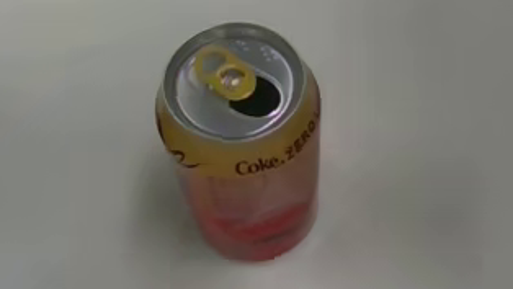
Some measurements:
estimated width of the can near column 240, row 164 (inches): 2.5
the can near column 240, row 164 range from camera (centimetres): 24.1
